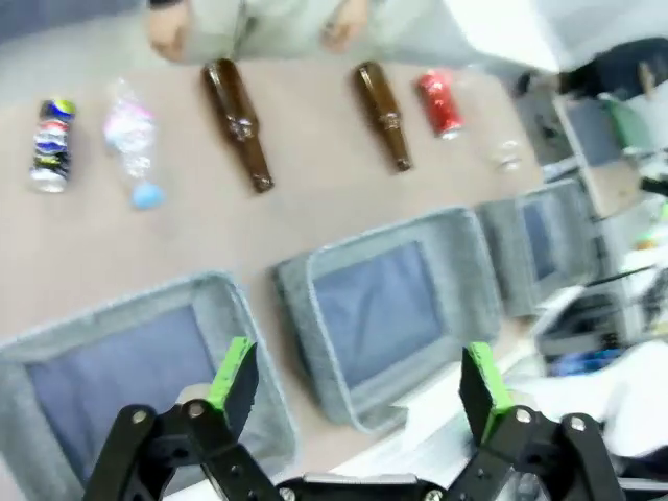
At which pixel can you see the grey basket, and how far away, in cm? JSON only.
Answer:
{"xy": [501, 235], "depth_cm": 64.3}

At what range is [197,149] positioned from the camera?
1.524ft

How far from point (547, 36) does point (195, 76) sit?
2.947 metres

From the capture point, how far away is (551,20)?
6.711 feet

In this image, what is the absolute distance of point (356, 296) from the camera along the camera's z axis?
1.697 ft

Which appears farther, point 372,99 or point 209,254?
point 372,99

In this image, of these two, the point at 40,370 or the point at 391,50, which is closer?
the point at 40,370

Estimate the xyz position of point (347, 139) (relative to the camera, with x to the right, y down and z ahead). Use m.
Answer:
(0.021, -0.184, 0.578)

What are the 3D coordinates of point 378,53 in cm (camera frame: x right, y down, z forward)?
(28.0, -127.3, 214.2)

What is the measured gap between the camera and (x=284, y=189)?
1.672 feet

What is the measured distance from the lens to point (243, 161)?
0.466m

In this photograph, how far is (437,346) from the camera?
0.564 meters

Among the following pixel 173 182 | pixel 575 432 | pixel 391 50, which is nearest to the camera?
pixel 575 432

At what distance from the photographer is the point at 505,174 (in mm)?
762

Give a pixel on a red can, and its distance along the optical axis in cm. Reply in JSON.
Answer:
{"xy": [440, 102], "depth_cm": 64.9}

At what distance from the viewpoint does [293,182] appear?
51.8 cm

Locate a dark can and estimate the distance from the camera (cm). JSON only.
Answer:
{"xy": [50, 144], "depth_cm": 33.8}

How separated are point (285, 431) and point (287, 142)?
0.385 m

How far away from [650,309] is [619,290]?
252mm

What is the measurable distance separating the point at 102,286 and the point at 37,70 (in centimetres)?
145.8
